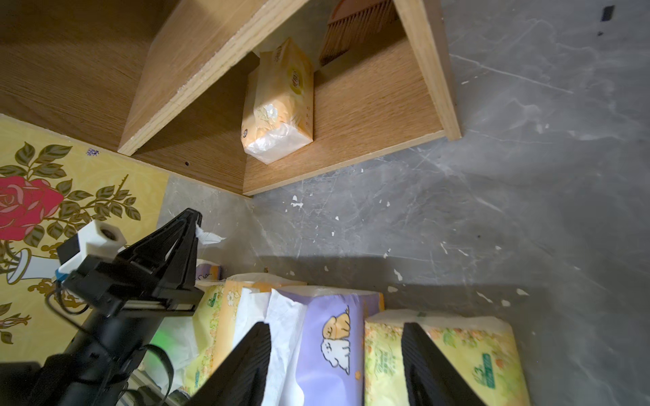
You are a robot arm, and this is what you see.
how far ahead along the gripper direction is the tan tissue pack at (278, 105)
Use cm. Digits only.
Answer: 21.9
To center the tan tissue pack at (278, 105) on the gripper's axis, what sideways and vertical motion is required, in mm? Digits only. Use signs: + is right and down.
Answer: (-64, -66)
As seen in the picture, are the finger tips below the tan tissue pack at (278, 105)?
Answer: yes
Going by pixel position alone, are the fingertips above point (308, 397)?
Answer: yes
